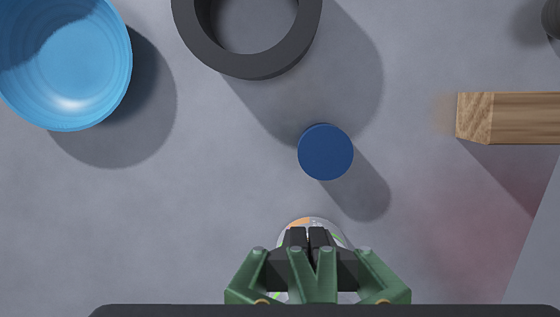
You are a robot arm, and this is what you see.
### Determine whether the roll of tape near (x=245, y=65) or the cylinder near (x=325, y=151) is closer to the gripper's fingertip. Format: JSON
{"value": "cylinder"}

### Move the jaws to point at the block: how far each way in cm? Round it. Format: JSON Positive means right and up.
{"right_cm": 15, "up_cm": 6}

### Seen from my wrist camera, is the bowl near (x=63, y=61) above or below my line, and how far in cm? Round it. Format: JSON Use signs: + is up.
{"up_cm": 10}

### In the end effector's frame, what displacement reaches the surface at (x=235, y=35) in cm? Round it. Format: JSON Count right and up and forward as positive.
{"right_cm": -5, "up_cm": 12, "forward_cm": 15}

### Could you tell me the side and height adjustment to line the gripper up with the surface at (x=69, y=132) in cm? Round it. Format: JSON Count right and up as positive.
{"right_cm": -21, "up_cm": 4}

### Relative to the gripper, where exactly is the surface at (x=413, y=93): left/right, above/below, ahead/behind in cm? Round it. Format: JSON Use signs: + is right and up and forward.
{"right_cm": 10, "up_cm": 7, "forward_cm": 15}

